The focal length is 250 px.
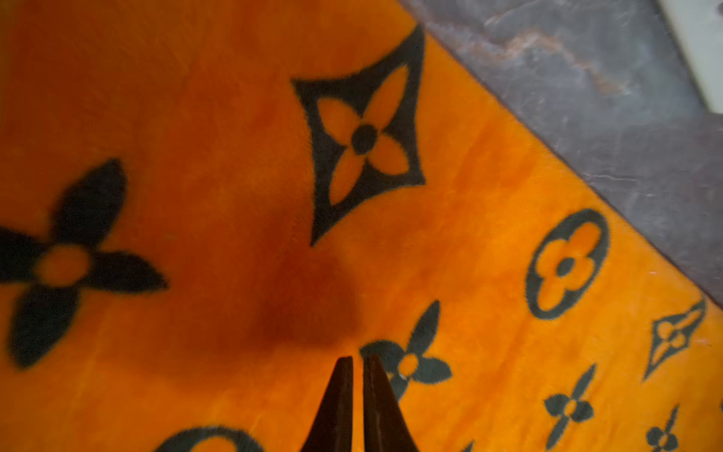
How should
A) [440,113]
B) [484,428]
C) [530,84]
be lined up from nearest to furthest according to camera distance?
[440,113] → [530,84] → [484,428]

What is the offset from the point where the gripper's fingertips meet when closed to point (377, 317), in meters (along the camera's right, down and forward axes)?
(0.008, -0.013, 0.013)

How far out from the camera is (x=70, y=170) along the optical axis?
0.211ft

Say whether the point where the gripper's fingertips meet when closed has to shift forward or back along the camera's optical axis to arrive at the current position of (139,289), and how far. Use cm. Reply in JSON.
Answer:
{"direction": "back", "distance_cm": 1.7}

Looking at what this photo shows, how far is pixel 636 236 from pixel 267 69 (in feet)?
0.667

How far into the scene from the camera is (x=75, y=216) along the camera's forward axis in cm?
6.7

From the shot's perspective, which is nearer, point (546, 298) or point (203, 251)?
point (203, 251)

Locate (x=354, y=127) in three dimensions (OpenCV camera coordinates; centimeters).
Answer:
(-0.1, -3.1, 8.7)

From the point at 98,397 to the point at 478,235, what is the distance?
14.9 cm

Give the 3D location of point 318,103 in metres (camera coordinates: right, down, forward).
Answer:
(-0.013, -0.036, 0.081)

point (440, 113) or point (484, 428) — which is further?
point (484, 428)

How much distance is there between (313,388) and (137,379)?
61 millimetres

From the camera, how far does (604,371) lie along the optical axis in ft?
0.536

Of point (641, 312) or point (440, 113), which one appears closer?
point (440, 113)

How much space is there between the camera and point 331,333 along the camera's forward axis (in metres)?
0.103

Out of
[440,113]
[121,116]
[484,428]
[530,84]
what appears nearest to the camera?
[121,116]

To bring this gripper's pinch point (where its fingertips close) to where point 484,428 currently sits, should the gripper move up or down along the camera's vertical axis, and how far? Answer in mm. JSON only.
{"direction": "down", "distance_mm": 58}

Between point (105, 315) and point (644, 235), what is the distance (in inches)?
11.39

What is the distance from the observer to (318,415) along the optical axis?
6.7 cm

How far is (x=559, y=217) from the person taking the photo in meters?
0.124

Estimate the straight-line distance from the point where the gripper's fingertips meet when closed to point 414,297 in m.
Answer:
0.035

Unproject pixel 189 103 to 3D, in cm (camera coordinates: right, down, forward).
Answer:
(-4.7, -3.1, 7.0)

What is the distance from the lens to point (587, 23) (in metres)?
0.124

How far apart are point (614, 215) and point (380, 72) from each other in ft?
0.475

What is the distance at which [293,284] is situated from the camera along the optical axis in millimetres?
94

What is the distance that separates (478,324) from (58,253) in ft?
0.511

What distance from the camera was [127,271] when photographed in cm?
7.6
